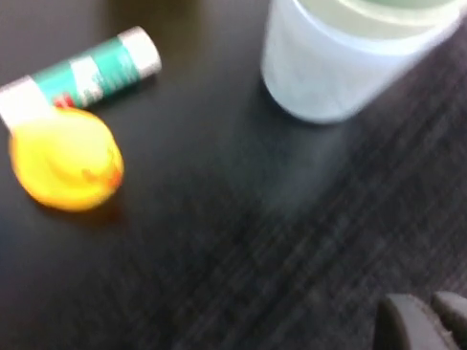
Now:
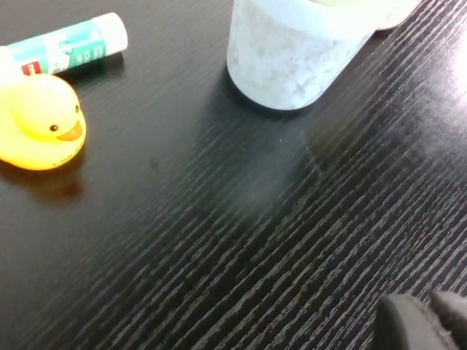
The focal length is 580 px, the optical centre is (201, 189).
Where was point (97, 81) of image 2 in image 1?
[130, 102]
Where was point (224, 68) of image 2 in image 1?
[259, 75]
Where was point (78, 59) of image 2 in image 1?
[111, 87]
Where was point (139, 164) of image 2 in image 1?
[176, 193]
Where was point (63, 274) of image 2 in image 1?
[108, 317]
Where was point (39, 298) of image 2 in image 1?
[87, 343]
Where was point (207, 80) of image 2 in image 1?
[242, 92]
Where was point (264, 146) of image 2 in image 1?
[304, 164]
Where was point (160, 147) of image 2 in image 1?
[196, 172]
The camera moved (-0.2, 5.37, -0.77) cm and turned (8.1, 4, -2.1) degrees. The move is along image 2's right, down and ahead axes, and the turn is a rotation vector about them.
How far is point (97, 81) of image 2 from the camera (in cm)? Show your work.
In image 1: (130, 102)
Lens distortion: small
Without the rotation = (130, 102) rotated by (-8.1, -4, 2.1) degrees = (91, 181)
Shift in y = 181 - 81 = 100 px
Pixels from centre = 181 - 189 = -8 px
Depth = (focal length * move down - pixels from centre * move ahead) / shift = (580 * 5.37 - (-8) * (-0.77)) / 100 = (3114.6 - 6.16) / 100 = 3108.44 / 100 = 31.1 cm
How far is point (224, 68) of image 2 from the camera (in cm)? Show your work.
In image 1: (259, 75)
Lens distortion: small
Without the rotation = (259, 75) rotated by (-8.1, -4, 2.1) degrees = (220, 160)
Shift in y = 160 - 68 = 92 px
Pixels from centre = 160 - 189 = -29 px
Depth = (focal length * move down - pixels from centre * move ahead) / shift = (580 * 5.37 - (-29) * (-0.77)) / 92 = (3114.6 - 22.33) / 92 = 3092.27 / 92 = 33.6 cm
